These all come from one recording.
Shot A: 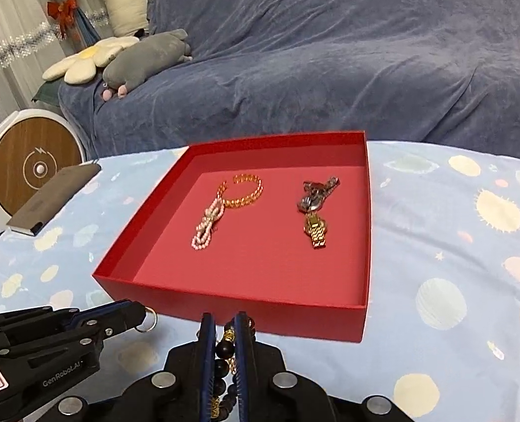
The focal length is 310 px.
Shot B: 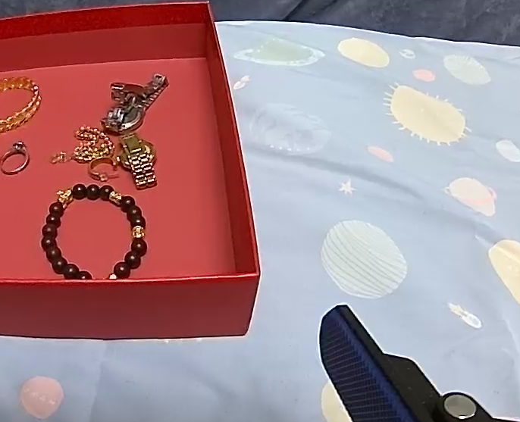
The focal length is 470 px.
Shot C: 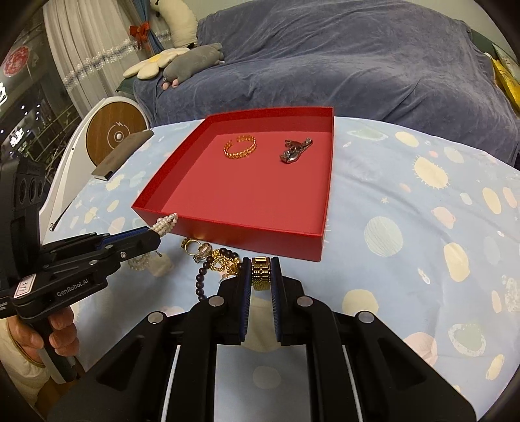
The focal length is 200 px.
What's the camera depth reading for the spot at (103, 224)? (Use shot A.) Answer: Maybe 409 mm.
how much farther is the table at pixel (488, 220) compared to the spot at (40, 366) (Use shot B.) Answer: My estimate is 86 mm.
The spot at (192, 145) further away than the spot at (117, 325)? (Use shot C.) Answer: yes
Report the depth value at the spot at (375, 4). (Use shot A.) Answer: The spot at (375, 4) sits about 899 mm away.
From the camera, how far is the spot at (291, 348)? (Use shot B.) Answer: It's roughly 206 mm from the lens.
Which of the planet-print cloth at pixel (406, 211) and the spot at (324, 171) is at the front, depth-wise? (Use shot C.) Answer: The planet-print cloth at pixel (406, 211), by the look of it.
